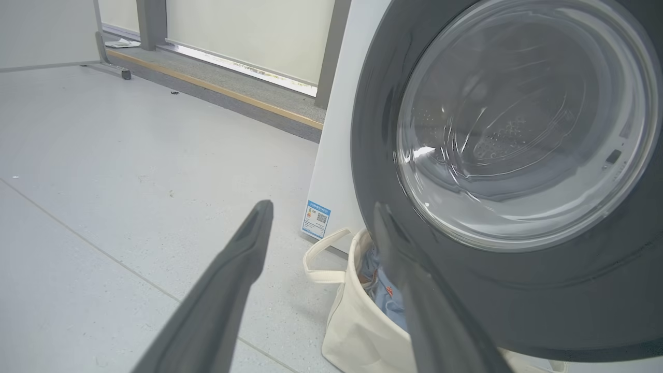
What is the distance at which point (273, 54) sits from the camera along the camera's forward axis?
1516mm

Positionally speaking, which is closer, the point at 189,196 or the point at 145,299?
the point at 145,299

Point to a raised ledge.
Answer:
(218, 90)

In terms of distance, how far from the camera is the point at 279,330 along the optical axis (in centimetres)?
53.0

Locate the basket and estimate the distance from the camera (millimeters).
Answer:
(357, 320), 408 millimeters

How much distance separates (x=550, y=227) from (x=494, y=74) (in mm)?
299

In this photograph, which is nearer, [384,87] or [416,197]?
[384,87]

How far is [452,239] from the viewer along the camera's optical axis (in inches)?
20.14

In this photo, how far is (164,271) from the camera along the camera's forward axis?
1.904 feet

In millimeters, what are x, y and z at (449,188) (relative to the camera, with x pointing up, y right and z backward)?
(-21, 252, -537)

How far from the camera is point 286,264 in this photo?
26.44 inches

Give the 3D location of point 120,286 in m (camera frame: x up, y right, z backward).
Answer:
(-0.228, -0.439, -0.527)

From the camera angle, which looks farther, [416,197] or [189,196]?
[189,196]

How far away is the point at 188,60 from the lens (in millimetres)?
1673

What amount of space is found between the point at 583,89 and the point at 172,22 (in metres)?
2.146

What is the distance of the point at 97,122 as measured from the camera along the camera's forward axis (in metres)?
1.055

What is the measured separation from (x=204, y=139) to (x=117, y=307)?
30.62 inches

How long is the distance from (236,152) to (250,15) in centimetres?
90.1

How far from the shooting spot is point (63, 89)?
4.058ft

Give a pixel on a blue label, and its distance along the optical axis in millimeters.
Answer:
[316, 220], 705 millimeters
